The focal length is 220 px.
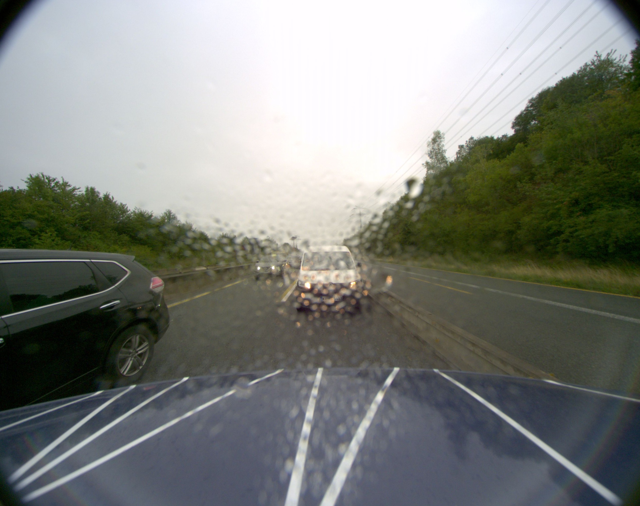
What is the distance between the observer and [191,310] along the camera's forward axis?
7.14 m

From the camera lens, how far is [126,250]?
1399 inches

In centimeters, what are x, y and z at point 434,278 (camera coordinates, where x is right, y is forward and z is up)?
(653, 1290, -132)

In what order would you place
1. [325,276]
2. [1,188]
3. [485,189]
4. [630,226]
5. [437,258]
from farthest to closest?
[1,188], [437,258], [485,189], [630,226], [325,276]

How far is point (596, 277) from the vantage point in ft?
28.1

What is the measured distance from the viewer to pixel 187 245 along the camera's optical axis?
52.7 metres

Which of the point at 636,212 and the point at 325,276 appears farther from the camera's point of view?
the point at 636,212

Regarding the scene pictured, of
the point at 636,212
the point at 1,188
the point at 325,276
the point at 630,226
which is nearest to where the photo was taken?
the point at 325,276

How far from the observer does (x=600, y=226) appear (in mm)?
9173

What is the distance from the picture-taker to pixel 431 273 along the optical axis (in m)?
15.1

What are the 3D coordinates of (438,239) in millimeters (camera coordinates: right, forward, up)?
(12690, 24345, 1738)

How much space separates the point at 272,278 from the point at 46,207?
3212 centimetres

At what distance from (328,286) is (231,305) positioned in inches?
155

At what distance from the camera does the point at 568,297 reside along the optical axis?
724 centimetres

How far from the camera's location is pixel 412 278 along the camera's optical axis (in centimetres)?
1310

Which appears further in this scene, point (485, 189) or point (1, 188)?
point (1, 188)

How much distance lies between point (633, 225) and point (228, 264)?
61.8 metres

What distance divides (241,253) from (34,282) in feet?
265

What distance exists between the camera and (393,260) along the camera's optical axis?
98.9 feet

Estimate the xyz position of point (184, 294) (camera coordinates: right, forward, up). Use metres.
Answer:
(-5.98, 9.82, -1.69)

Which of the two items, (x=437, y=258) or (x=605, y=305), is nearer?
(x=605, y=305)

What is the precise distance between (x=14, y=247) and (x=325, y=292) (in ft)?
126

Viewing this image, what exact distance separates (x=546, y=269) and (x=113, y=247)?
1886 inches
